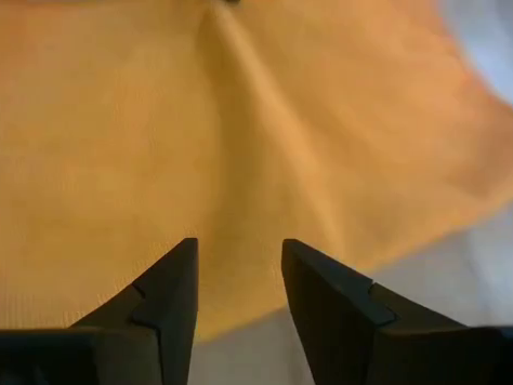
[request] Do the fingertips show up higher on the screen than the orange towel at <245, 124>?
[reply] no
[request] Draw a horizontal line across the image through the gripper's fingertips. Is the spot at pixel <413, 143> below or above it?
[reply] above
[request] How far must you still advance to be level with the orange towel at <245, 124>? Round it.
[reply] 9 centimeters
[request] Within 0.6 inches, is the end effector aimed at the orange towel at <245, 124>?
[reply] no
